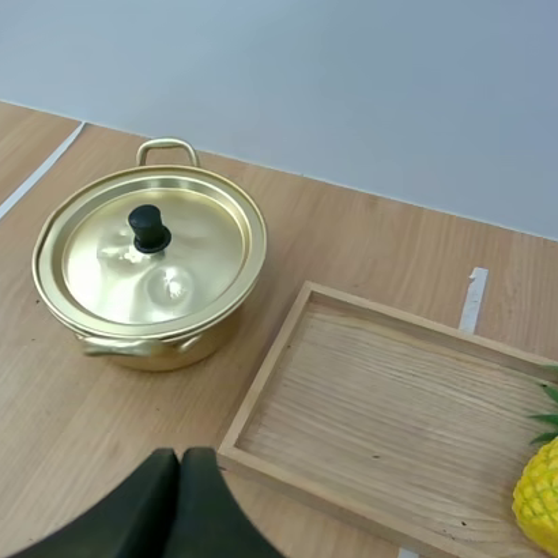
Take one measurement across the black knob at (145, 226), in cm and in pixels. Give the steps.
Physical size ≈ 3.3 cm
Edges: (136, 207), (158, 251)
Apparent size = √((158 - 136)² + (251 - 207)²) = 49 px
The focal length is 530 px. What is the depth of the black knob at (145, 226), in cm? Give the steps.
Depth = focal length · physical size / apparent size = 530 · 3.3 / 49 = 35.7 cm
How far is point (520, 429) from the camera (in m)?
0.358
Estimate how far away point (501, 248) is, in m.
0.464
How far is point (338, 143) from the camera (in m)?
0.486
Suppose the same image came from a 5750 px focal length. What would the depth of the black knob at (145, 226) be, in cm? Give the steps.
Depth = focal length · physical size / apparent size = 5750 · 3.3 / 49 = 387.2 cm
